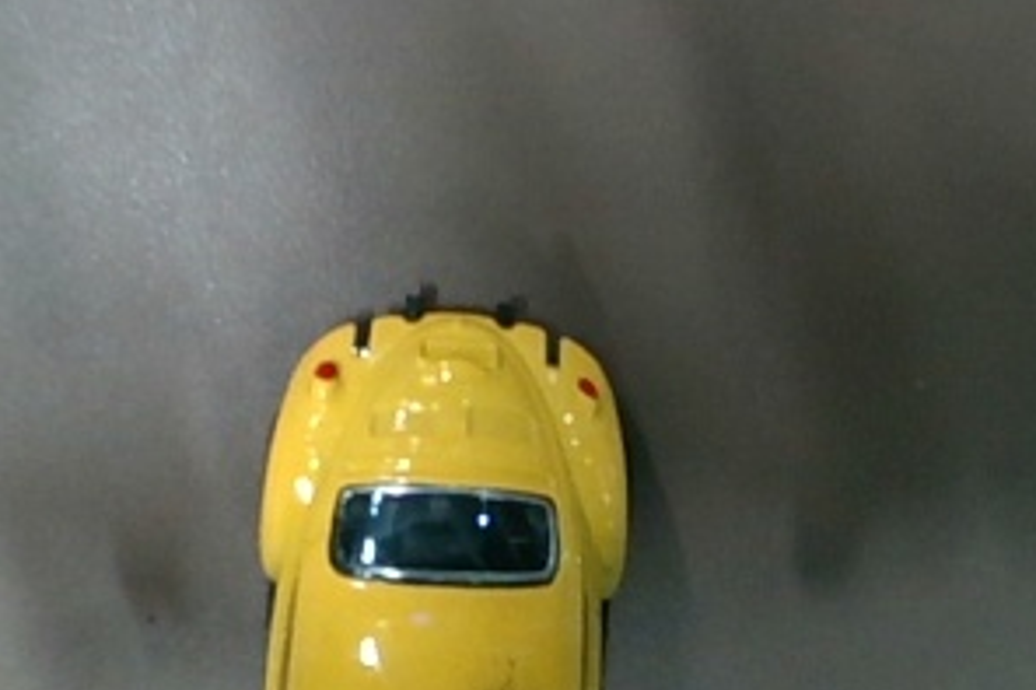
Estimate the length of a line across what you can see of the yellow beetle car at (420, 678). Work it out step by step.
Actual size ≈ 3.8 cm
Opposite edges: (269, 670), (601, 689)
Apparent size = √((601 - 269)² + (689 - 670)²) = 333 px
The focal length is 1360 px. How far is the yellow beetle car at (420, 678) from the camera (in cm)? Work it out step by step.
Distance from the camera = focal length · actual size / apparent size = 1360 · 3.8 / 333 = 15.5 cm
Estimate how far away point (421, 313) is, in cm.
17.5
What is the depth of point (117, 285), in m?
0.176
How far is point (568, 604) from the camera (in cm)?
15.2
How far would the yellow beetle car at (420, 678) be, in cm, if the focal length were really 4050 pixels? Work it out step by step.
Distance from the camera = focal length · actual size / apparent size = 4050 · 3.8 / 333 = 46.2 cm
